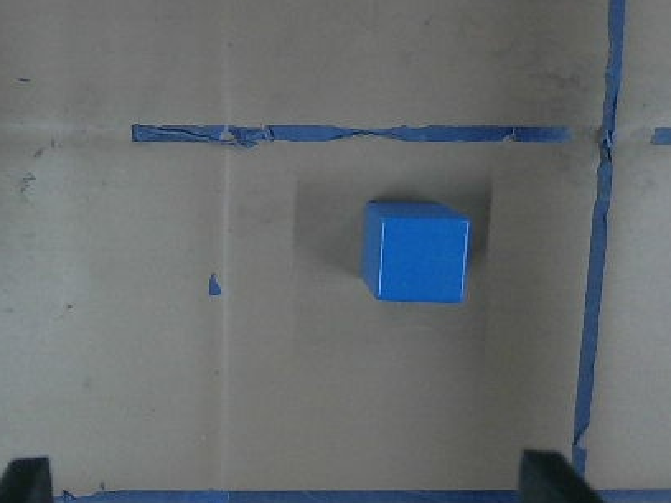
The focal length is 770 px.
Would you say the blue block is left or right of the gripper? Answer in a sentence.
The answer is right.

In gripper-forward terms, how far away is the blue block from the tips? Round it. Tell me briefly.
26 cm more.

